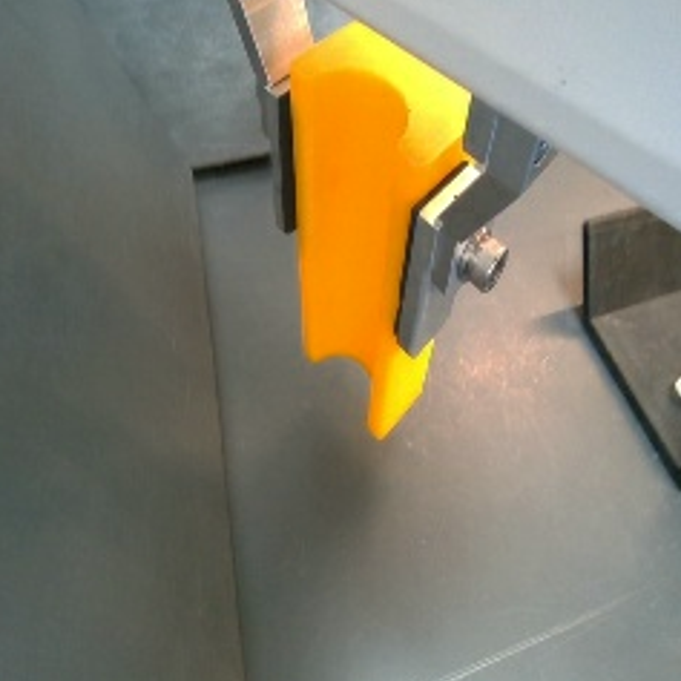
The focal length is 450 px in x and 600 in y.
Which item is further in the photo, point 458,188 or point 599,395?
point 599,395

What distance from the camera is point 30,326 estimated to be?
0.153 m

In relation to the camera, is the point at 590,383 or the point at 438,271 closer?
the point at 438,271

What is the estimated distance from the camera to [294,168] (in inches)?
5.82

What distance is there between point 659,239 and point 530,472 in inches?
5.22

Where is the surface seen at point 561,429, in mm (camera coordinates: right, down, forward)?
(111, 34, 228)

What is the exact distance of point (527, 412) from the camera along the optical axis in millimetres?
232

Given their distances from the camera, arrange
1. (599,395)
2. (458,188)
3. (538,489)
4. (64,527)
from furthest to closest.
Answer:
(599,395) → (538,489) → (64,527) → (458,188)

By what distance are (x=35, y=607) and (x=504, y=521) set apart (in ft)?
0.589

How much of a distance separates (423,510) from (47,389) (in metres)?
0.155

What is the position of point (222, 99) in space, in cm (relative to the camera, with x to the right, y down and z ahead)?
(-7.7, -11.9, 29.4)

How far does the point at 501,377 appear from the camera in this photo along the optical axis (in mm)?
241

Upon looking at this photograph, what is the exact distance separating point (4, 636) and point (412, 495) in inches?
6.06

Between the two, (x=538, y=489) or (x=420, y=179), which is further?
(x=538, y=489)

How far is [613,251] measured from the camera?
0.820 ft

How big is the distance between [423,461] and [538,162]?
0.139 metres

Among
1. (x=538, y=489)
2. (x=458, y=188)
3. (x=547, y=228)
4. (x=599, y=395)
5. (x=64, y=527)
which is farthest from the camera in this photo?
(x=547, y=228)

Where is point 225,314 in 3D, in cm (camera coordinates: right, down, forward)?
(-6.4, -1.1, 25.1)

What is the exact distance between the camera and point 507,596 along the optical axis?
0.620 feet

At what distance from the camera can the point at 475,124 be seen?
3.70 inches

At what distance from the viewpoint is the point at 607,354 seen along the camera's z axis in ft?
0.804

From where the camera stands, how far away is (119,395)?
0.560 feet

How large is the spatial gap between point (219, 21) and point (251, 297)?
142 millimetres
